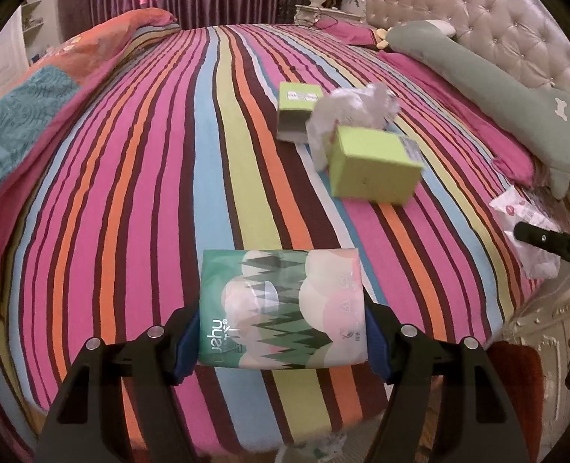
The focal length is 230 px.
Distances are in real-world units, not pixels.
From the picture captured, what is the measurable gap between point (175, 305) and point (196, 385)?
0.202ft

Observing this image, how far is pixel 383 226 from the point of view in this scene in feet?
0.677

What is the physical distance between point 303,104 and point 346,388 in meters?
0.272

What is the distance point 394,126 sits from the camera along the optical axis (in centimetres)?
31.4

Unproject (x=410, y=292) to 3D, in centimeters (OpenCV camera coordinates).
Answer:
(10.8, 5.3, 17.3)

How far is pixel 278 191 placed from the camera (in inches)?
8.53

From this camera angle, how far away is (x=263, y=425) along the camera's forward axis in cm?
11.9

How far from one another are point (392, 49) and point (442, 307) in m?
0.965

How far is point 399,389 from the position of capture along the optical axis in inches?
1.78

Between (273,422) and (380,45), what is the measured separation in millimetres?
1141

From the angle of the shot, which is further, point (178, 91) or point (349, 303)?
point (178, 91)

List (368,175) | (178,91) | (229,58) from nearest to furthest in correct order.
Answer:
(368,175), (178,91), (229,58)

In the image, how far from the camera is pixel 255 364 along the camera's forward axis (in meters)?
0.077

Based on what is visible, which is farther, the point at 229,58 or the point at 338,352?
the point at 229,58

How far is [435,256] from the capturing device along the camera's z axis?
193 millimetres

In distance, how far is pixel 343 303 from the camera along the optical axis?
0.275 feet

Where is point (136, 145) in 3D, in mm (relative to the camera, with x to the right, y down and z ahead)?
(-194, -113, 241)

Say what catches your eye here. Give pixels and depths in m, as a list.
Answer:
- green tissue pack (282,309): 0.081 m
- striped bed (139,197): 0.199 m
